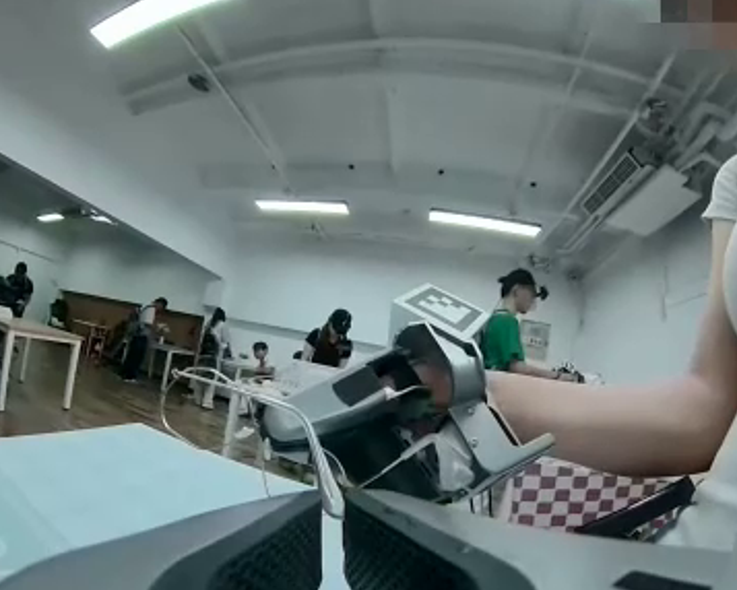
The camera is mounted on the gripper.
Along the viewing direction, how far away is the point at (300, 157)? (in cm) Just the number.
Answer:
375.3
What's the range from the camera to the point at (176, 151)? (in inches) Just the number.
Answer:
140.2
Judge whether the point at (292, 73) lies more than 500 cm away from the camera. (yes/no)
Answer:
No.
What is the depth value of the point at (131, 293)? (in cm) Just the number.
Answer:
431.1
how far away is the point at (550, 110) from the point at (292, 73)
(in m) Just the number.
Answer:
2.326
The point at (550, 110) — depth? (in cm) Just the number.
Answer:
256.2
